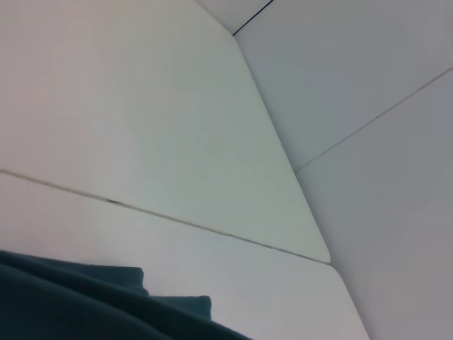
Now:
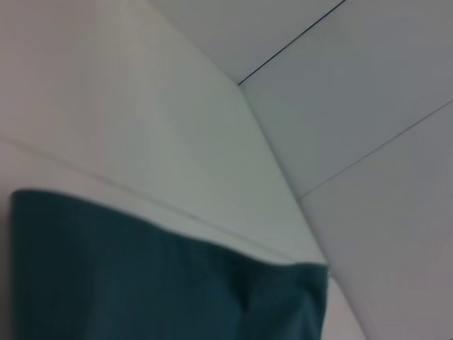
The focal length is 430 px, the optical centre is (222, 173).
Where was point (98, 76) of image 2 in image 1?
out of view
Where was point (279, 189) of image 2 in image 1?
[273, 158]
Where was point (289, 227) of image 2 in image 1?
[279, 205]
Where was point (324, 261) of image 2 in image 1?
[326, 243]
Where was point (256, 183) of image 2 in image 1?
[238, 151]
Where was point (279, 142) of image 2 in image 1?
[278, 101]
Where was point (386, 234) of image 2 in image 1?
[402, 212]
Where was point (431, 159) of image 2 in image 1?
out of view
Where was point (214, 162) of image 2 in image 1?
[174, 126]
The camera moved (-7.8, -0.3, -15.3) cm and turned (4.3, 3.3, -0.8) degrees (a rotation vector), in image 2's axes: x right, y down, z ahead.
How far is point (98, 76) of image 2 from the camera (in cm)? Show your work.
In image 1: out of view, so can't triangulate
Depth ≈ 52.8 cm
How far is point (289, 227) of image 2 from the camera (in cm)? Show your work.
In image 1: (279, 205)
Lens distortion: small
With the camera's turn undone = (279, 205) rotated by (-4.3, -3.3, 0.8) degrees = (254, 238)
Parallax in x = 254 - 289 = -35 px
Pixels from centre = 254 - 222 = 32 px
Depth = (focal length · move right - pixels from centre · move ahead) / parallax = (430 · (-7.8) - 32 · (-15.3)) / (-35) = (-3354 - (-489.6)) / (-35) = -2864.4 / (-35) = 81.8 cm
